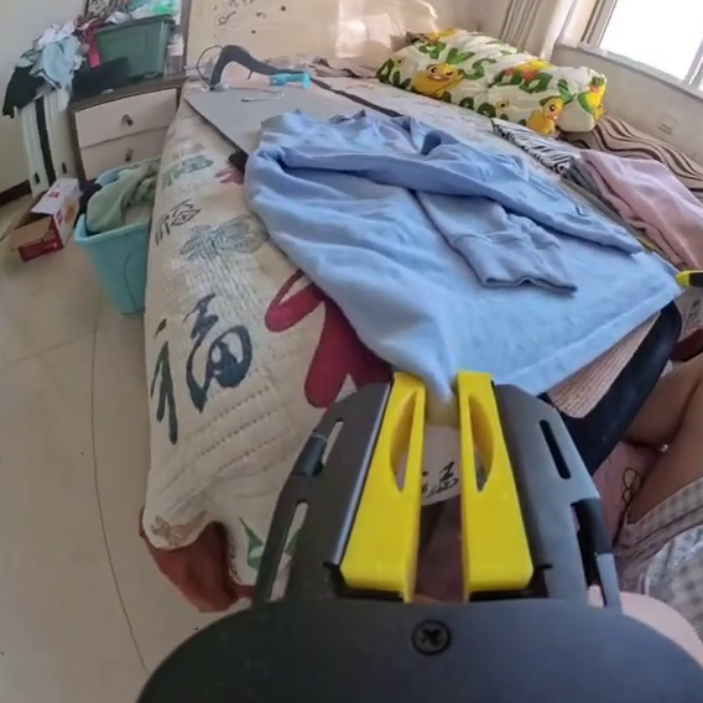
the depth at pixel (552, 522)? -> About 6.0 cm
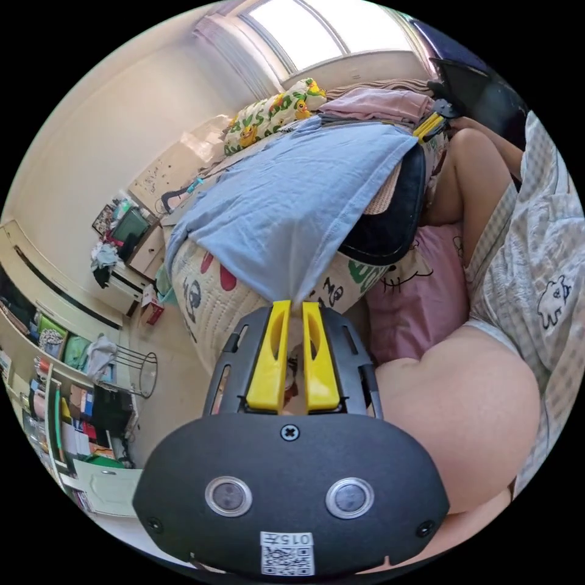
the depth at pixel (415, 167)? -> About 21.2 cm
